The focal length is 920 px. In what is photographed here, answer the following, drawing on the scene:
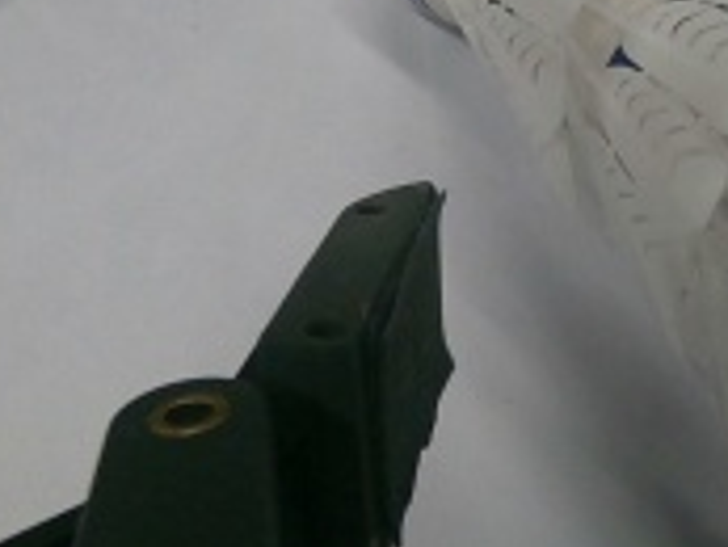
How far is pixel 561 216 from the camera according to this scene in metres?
0.142

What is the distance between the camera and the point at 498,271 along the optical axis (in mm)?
141

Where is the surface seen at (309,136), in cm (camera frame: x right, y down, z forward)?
(-0.9, -2.4, 16.5)

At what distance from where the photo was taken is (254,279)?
15.4 centimetres

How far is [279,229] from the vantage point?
0.157m

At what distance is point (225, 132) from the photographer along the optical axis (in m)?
0.171

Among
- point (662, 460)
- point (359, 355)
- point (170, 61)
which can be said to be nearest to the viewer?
point (359, 355)

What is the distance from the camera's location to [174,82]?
0.589 ft

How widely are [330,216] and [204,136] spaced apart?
31 millimetres

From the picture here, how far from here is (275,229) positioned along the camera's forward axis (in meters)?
0.158

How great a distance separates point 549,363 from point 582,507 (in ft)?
0.069

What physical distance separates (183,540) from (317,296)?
26mm

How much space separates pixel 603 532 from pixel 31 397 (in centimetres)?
9.1

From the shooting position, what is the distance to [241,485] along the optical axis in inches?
2.56

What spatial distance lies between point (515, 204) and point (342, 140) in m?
0.034

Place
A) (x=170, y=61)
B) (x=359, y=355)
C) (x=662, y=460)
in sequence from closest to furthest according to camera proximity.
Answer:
(x=359, y=355) → (x=662, y=460) → (x=170, y=61)

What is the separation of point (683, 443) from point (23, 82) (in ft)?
0.464

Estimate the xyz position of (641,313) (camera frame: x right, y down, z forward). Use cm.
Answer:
(4.1, 0.6, 13.1)

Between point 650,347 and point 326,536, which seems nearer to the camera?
point 326,536

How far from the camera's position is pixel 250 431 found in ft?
0.230

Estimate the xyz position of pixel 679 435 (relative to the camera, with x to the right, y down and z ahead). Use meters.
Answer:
(0.044, 0.023, 0.122)

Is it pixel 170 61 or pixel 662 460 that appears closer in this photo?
pixel 662 460
